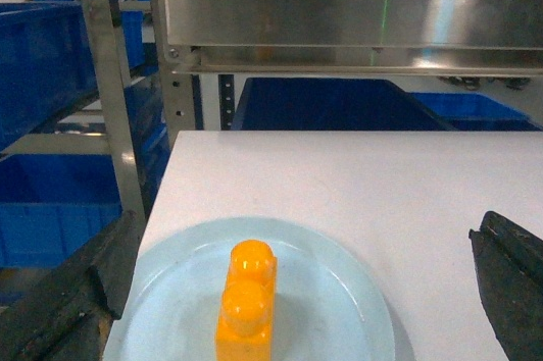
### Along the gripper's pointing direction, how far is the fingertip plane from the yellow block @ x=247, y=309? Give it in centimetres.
Roughly 6.7cm.

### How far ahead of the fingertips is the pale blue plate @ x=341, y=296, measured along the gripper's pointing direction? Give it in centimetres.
Still 11.5cm.

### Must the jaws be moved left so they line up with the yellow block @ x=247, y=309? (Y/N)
Y

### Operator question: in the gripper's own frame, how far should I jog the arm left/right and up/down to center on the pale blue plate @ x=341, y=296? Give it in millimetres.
Move the gripper 43mm to the right and 168mm down.

